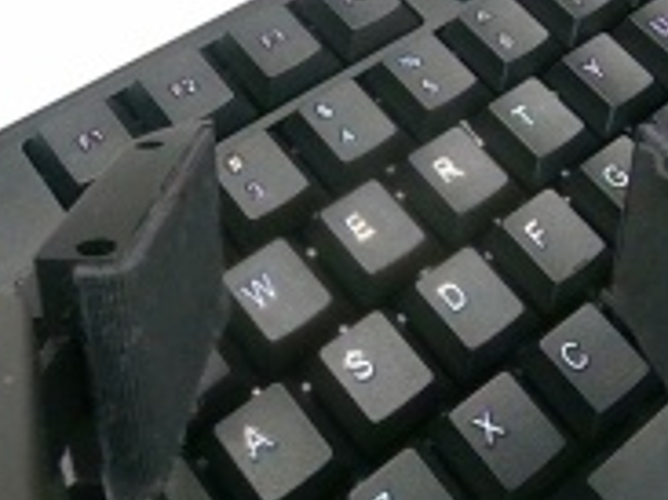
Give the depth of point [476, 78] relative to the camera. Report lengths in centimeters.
14.9
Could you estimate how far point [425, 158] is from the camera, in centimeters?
13.5
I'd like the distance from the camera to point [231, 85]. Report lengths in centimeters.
14.5
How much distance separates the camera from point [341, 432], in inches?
4.6
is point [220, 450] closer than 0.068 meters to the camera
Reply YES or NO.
NO
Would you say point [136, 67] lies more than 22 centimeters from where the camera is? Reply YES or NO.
NO
